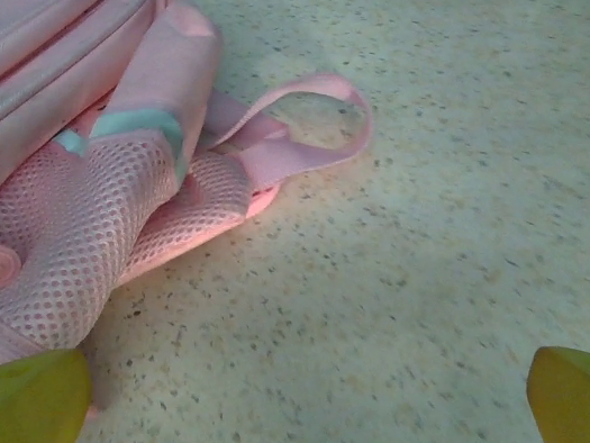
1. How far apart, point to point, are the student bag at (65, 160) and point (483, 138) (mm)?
197 mm
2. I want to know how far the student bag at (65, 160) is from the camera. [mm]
178 mm
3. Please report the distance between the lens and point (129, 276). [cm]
17.9 cm
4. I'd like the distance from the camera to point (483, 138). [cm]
22.5 cm
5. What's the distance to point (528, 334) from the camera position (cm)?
17.2 cm
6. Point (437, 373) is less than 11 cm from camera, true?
no
